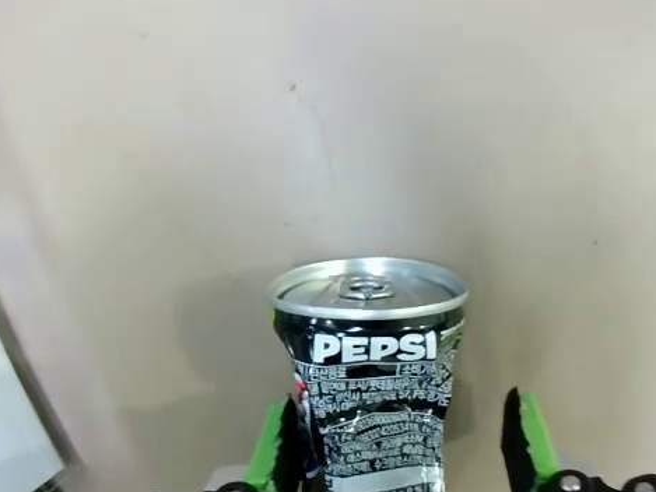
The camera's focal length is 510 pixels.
### From the viewpoint of this shot, is the crushed dark can @ (375, 400) under 0.06 m away?
no

### What's the z-distance of point (628, 428) from the camera?
about 0.150 m

### how far away is point (414, 105) from the camera in this shot
about 0.140 m

